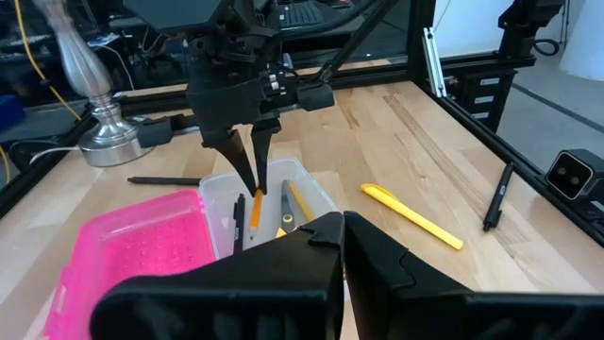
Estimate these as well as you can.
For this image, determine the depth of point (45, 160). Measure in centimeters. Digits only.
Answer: 53.4
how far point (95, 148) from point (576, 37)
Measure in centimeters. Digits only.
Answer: 365.4
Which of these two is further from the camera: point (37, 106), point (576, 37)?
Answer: point (37, 106)
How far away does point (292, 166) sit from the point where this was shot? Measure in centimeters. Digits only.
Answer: 41.9
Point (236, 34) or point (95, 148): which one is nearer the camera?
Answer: point (236, 34)
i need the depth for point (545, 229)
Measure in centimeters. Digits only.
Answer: 33.0
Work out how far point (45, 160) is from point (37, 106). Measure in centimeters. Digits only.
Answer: 348.3
